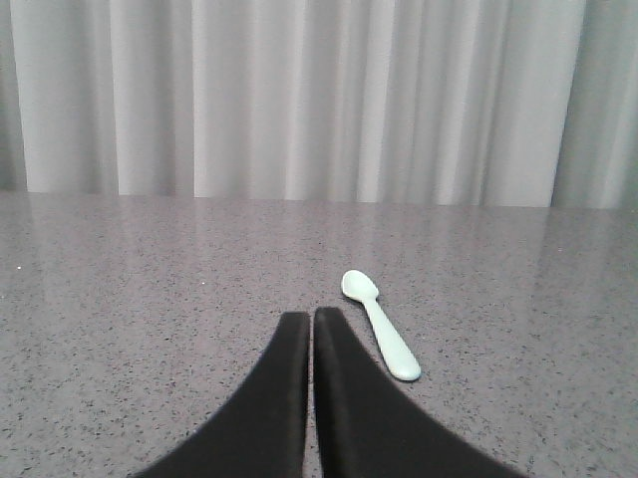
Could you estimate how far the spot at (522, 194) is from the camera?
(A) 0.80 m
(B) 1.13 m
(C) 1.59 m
(A) 0.80 m

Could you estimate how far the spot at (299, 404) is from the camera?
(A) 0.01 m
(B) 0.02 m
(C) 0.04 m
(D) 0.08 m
(D) 0.08 m

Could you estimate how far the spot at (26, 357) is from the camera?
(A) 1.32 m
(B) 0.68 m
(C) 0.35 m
(C) 0.35 m

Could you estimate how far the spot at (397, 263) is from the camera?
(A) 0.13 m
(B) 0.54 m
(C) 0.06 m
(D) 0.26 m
(B) 0.54 m

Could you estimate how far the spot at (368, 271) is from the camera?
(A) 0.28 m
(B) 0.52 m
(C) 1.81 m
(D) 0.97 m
(B) 0.52 m

